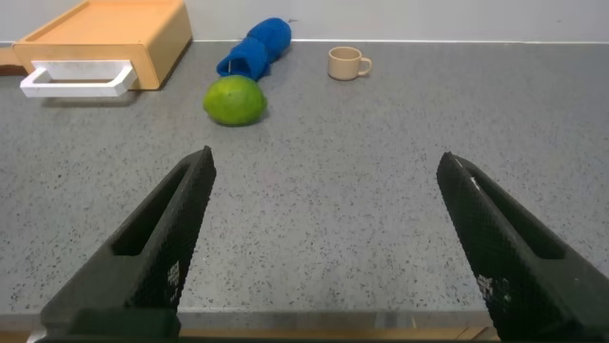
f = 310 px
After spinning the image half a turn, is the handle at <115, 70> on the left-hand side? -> No.
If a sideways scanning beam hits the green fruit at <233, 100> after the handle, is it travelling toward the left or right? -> Right.
